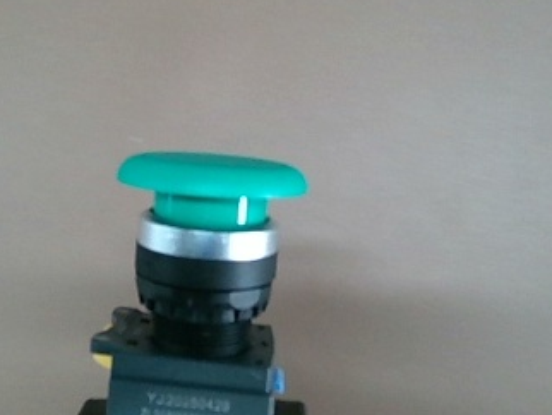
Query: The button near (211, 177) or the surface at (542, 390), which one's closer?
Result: The button near (211, 177)
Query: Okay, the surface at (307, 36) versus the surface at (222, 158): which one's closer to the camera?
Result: The surface at (222, 158)
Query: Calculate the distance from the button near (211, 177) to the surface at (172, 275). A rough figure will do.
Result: 2 cm
